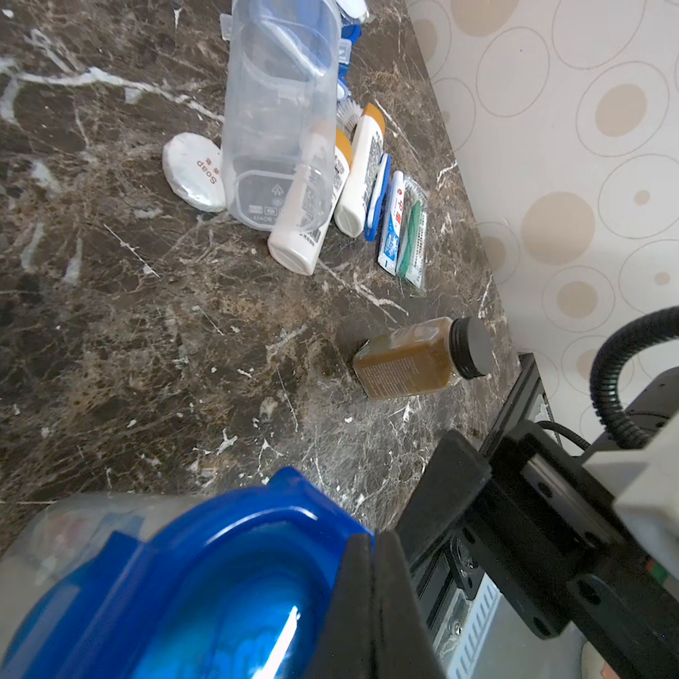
width of the small brown jar seen at column 419, row 359?
A: 106 mm
B: 50 mm
B
Need the closer of the round soap packet seen at column 192, row 171 and the small brown jar seen at column 419, row 359 to the camera.
A: the round soap packet
B: the small brown jar
A
Estimate the physical length of the small brown jar seen at column 419, row 359 from the picture.
A: 111 mm
B: 175 mm
C: 71 mm
A
For the log: distance between the wrapped green toothbrush seen at column 412, row 241 and the round soap packet seen at column 192, row 171?
A: 984 mm
B: 479 mm
C: 234 mm
C
